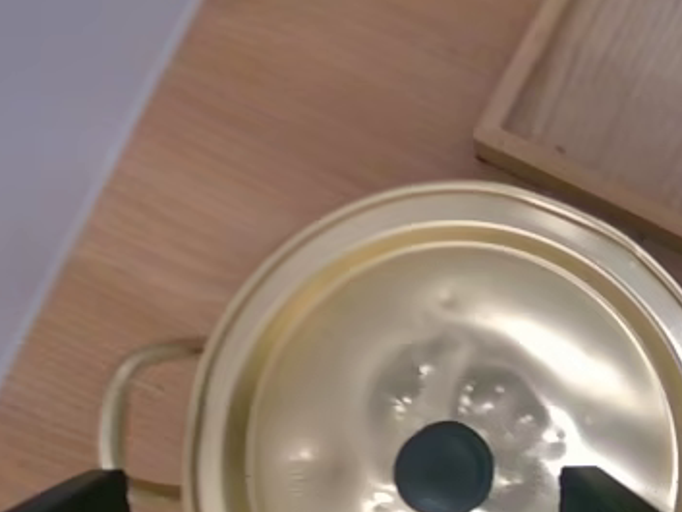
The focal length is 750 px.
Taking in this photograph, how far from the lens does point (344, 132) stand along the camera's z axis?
1.064 ft

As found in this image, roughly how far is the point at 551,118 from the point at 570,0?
0.048 metres

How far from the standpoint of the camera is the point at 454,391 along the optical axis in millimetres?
221

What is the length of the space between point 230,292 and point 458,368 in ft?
0.440

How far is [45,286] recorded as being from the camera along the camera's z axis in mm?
350

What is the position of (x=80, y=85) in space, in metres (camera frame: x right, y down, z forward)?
(-0.102, -0.067, 0.314)

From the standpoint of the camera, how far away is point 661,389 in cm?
20.7

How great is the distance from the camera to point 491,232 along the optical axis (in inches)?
8.96

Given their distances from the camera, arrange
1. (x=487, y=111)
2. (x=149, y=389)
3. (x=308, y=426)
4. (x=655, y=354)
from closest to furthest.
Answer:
(x=655, y=354)
(x=308, y=426)
(x=487, y=111)
(x=149, y=389)

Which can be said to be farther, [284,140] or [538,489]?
[284,140]

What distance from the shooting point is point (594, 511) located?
9.5 centimetres

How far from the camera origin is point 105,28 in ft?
1.023

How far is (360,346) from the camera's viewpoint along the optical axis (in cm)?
23.5

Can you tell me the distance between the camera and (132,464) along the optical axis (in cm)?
32.8

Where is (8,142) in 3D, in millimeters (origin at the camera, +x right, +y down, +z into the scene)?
(-122, -41, 295)

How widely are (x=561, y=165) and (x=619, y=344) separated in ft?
0.280

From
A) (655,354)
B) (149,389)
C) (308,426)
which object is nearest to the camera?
(655,354)

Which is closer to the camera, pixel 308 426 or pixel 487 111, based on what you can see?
pixel 308 426

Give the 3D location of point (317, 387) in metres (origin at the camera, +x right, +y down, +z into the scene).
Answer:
(-0.007, 0.042, 0.237)

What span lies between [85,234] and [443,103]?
6.66 inches

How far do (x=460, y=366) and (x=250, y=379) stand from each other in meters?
0.068

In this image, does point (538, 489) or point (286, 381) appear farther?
point (286, 381)

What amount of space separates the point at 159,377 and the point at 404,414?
144mm
